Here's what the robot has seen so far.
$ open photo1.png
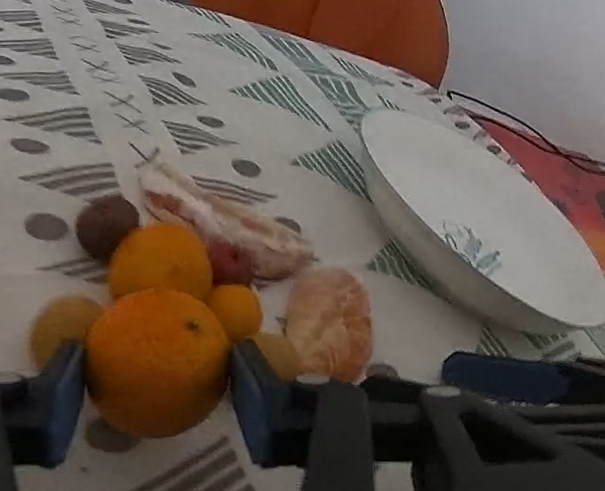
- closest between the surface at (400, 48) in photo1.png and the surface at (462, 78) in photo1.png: The surface at (400, 48) in photo1.png
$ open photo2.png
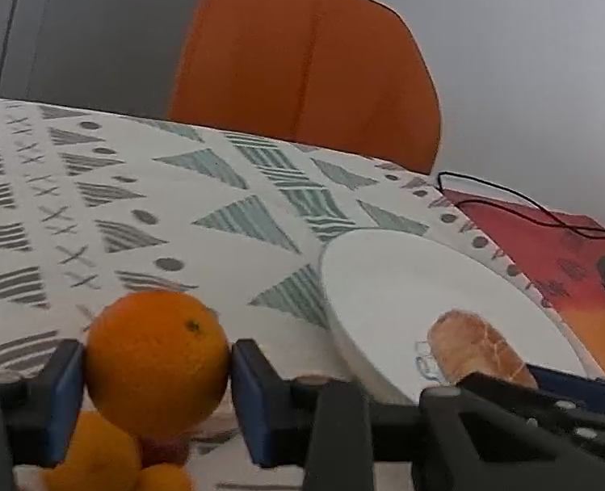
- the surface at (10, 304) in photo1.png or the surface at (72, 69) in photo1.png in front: The surface at (10, 304) in photo1.png
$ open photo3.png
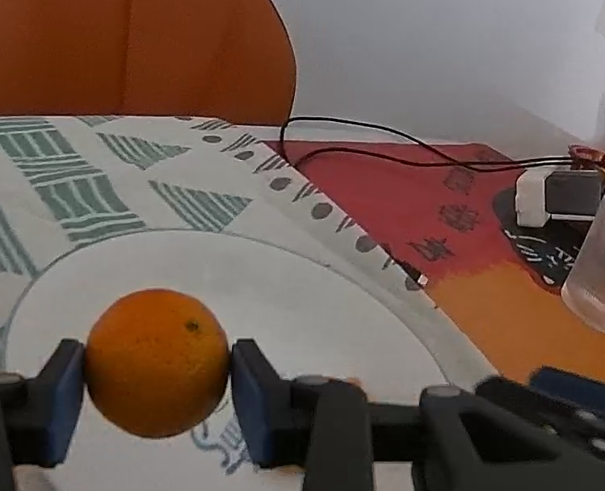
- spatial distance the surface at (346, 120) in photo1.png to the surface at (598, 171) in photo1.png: 61.1 centimeters
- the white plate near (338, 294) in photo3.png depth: 32.8 centimeters
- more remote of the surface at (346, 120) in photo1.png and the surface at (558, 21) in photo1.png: The surface at (558, 21) in photo1.png
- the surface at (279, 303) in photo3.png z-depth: 32.2 centimeters
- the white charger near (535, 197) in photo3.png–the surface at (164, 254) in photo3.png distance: 46.4 centimeters
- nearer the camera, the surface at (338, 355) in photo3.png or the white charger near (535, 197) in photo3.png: The surface at (338, 355) in photo3.png
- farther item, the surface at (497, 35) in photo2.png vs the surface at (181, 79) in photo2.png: The surface at (497, 35) in photo2.png
